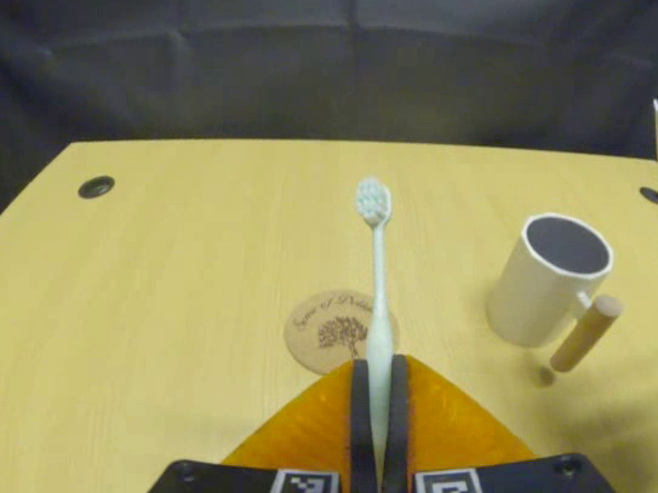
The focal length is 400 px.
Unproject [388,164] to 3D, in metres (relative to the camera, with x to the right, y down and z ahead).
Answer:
(0.089, -0.141, 0.570)

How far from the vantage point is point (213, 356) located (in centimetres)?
29.4

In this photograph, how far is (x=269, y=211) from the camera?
1.547 ft

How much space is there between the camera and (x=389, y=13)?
530 mm

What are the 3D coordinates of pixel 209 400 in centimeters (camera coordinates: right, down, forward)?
(-9.2, 13.3, 26.4)

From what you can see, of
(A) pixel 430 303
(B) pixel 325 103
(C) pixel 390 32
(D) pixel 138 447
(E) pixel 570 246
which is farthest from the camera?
(B) pixel 325 103

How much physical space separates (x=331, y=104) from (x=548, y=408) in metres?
0.629

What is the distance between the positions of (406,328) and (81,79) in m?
0.803

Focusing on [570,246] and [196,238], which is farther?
[196,238]

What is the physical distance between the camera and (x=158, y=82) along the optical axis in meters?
0.633

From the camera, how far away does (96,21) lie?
533 mm

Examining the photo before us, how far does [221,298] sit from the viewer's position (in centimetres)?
34.7

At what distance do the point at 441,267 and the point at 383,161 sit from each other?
10.15 inches

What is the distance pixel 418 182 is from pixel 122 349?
1.439ft

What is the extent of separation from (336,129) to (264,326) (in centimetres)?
50.2

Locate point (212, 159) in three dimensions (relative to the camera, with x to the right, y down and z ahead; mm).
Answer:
(-186, -150, 578)

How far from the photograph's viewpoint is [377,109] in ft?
2.177

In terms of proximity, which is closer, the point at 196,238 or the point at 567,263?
the point at 567,263

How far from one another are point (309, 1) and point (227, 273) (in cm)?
50.9

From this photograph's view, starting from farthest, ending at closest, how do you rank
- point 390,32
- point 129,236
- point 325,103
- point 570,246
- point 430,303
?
1. point 325,103
2. point 390,32
3. point 129,236
4. point 430,303
5. point 570,246

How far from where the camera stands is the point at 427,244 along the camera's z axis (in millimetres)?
421

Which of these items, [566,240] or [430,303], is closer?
[566,240]

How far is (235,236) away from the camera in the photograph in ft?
1.407
